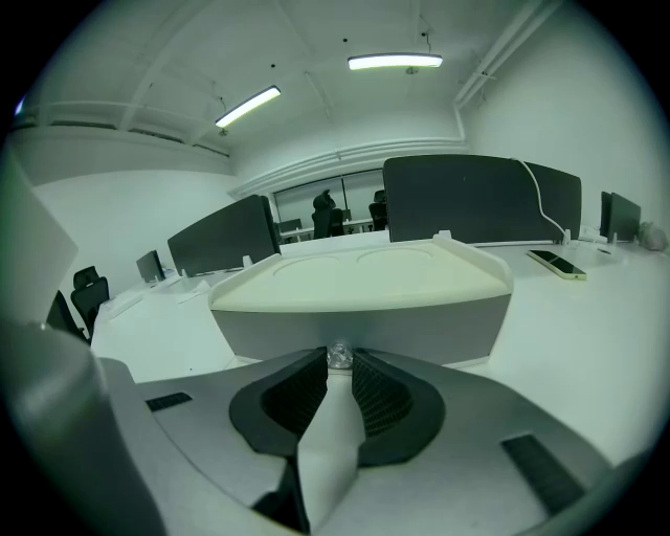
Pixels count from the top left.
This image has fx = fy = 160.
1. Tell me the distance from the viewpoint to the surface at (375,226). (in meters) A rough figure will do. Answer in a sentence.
The camera is separated from the surface at (375,226) by 2.6 meters.
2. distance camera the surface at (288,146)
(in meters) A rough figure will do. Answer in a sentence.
In camera coordinates, the surface at (288,146) has a depth of 2.8 meters.
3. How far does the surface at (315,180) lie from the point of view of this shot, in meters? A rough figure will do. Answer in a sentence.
The range from the camera to the surface at (315,180) is 3.3 meters.
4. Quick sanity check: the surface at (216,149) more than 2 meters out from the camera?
Yep
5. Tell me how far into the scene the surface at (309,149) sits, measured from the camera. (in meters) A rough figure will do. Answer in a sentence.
In this image, the depth of the surface at (309,149) is roughly 2.8 meters.
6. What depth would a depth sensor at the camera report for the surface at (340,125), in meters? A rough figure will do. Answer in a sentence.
The surface at (340,125) has a depth from the camera of 2.5 meters.
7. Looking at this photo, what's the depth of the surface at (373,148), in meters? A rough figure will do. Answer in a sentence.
The estimated depth of the surface at (373,148) from the camera is 2.3 meters.
